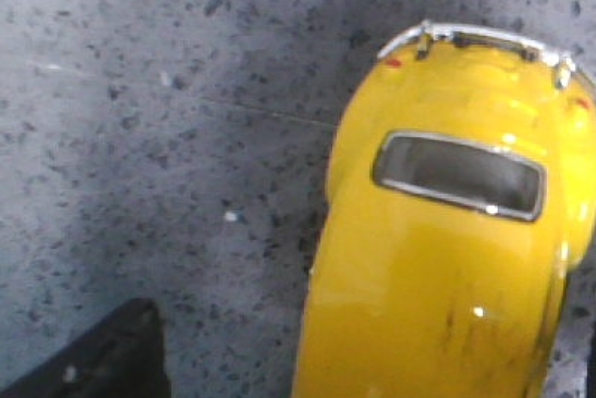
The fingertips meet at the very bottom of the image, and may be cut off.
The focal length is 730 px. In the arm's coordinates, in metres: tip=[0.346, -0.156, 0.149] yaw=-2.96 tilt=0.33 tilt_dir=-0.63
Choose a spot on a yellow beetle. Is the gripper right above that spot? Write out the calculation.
Yellow beetle: at (435, 310)
Spot straight below the gripper: (368, 383)
Offset right in the image ≈ 0.011 m
Offset up in the image ≈ 0.016 m
Image right, in the arm's axes = (cos(yaw), sin(yaw)) = (cos(-2.96), sin(-2.96)) = (-0.984, -0.181)
Image up, in the arm's axes = (-sin(yaw), cos(yaw)) = (0.181, -0.984)
Move = offset right * image right + offset up * image up = 0.011 * (-0.984, -0.181) + 0.016 * (0.181, -0.984) = (-0.008, -0.018) m
New position = tip + move = (0.346, -0.156) + (-0.008, -0.018) = (0.338, -0.174) m
Distance to move = sqrt((-0.008)^2 + (-0.018)^2) = 0.01970 m
Lined up (within 0.02 m)? 0.01970 < 0.02, so yes
